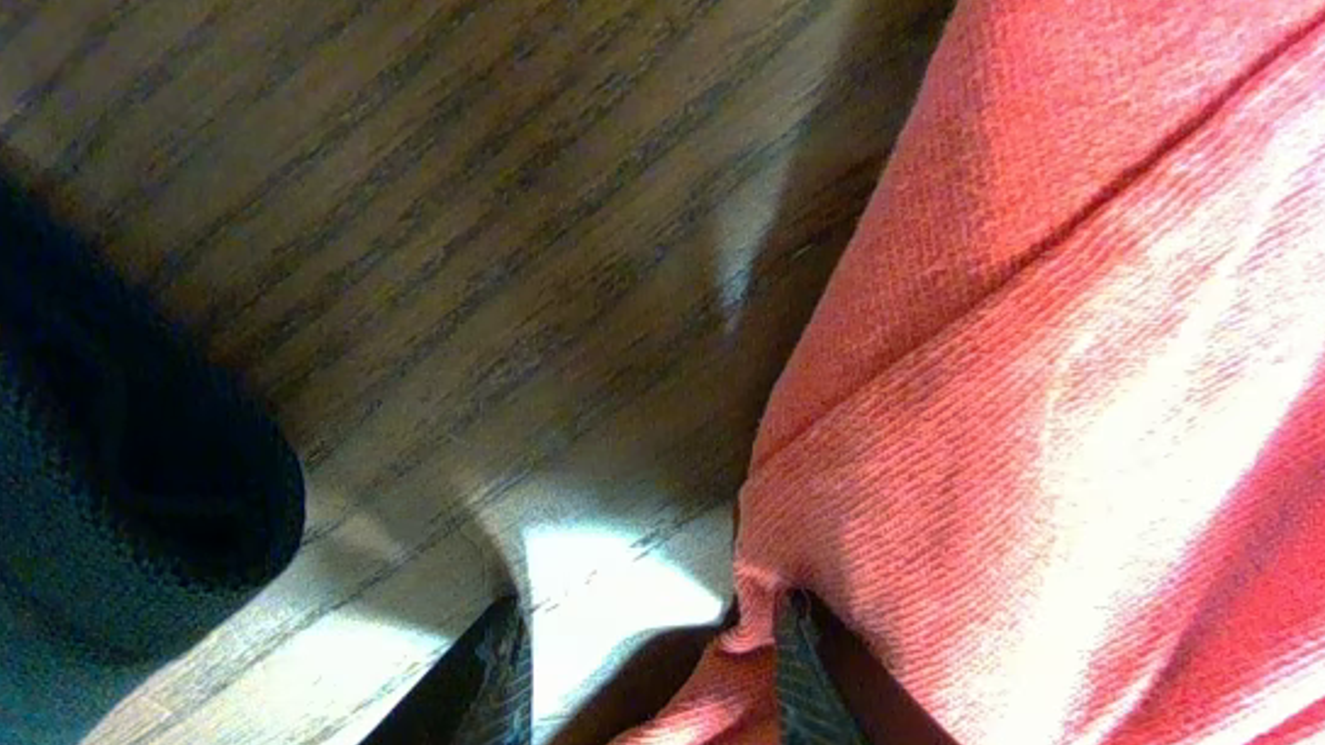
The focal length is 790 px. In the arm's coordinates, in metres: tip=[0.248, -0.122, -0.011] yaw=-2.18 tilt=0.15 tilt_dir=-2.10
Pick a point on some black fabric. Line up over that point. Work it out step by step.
Black fabric: at (88, 483)
Going straight down, the gripper lands at: (642, 638)
Gap right in the picture ≈ -0.046 m
Gap up in the picture ≈ 0.038 m
Picture right, in the arm's axes = (cos(yaw), sin(yaw)) = (cos(-2.18), sin(-2.18)) = (-0.572, -0.820)
Picture up, in the arm's axes = (-sin(yaw), cos(yaw)) = (0.820, -0.572)
Move = gap right * picture right + gap up * picture up = -0.046 * (-0.572, -0.820) + 0.038 * (0.820, -0.572) = (0.057, 0.016) m
New position = tip + move = (0.248, -0.122) + (0.057, 0.016) = (0.305, -0.106) m
Distance to move = sqrt(0.057^2 + 0.016^2) = 0.059 m
Already lined up (within 0.02 m)? 0.059 >= 0.02, so no
